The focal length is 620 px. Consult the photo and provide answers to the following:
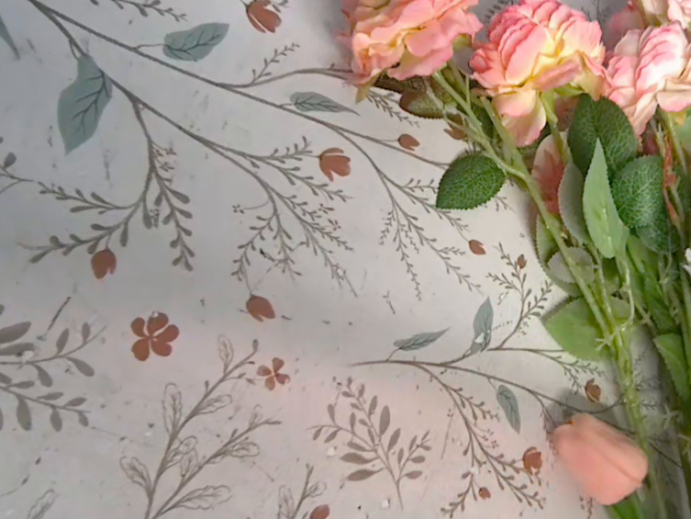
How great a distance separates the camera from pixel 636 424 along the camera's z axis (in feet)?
1.00

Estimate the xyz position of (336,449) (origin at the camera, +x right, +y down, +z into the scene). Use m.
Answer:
(-0.001, 0.075, 0.269)

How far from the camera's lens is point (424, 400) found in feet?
0.94

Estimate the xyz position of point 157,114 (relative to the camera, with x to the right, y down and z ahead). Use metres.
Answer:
(-0.072, -0.056, 0.291)

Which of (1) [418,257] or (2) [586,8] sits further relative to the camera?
(2) [586,8]

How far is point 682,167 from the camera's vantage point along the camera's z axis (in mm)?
299

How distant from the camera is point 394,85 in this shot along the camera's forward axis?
0.32m

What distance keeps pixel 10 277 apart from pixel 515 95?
21.5 cm

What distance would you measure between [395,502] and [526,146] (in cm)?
17.4

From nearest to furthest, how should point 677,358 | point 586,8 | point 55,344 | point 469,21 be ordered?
point 55,344
point 469,21
point 677,358
point 586,8

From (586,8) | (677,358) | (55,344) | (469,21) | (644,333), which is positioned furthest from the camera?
(586,8)

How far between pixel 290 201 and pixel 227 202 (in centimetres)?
2.6

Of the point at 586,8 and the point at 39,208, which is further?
the point at 586,8

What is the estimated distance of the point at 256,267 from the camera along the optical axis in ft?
0.93

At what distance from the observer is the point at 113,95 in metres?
0.29

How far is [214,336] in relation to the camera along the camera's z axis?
270 millimetres

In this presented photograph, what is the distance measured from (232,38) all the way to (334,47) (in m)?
0.05

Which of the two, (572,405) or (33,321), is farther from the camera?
(572,405)

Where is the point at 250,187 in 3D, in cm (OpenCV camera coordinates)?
(-3.7, -2.9, 29.2)

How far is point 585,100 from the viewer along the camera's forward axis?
0.30m

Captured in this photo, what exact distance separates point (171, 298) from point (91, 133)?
68mm

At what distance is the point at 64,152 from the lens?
0.906 feet

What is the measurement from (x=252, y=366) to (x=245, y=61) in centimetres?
13.2
